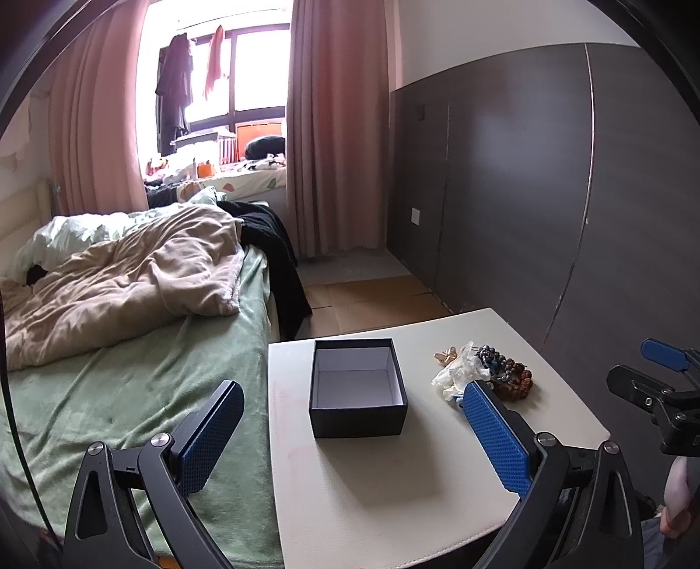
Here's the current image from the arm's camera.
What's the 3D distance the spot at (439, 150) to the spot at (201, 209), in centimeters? 105.5 centimeters
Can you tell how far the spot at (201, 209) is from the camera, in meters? 0.761 meters
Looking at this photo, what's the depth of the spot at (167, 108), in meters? 1.269 meters
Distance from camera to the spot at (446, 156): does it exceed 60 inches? no
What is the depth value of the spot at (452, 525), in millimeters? 182 millimeters
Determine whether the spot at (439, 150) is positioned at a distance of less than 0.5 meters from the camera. no
